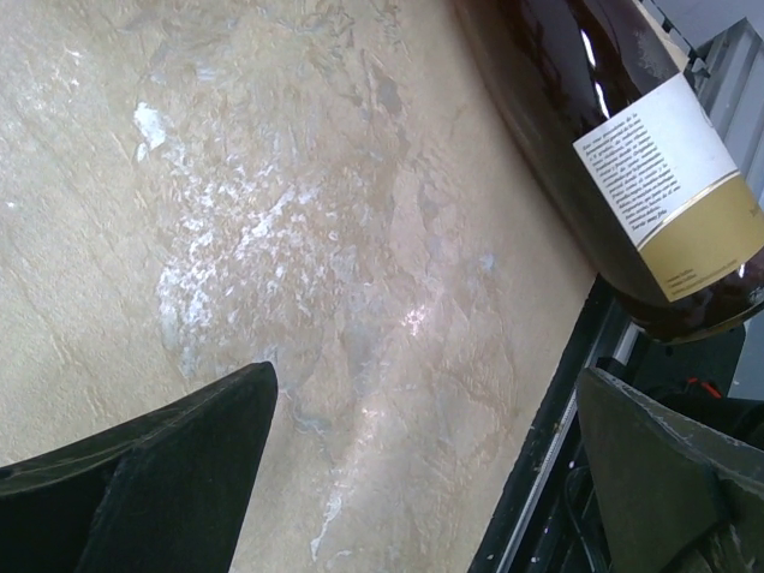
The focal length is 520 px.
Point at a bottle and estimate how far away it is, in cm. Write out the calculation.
Pixel: (626, 155)
Edge pixels: (547, 191), (697, 103)
Apparent span = √((697 - 547)² + (191 - 103)²) = 174 px
Physical span ≈ 7.3 cm
Depth = focal length · physical span / apparent span = 520 · 7.3 / 174 = 21.8 cm
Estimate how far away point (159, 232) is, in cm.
18.7
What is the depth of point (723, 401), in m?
0.240
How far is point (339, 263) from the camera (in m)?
0.217
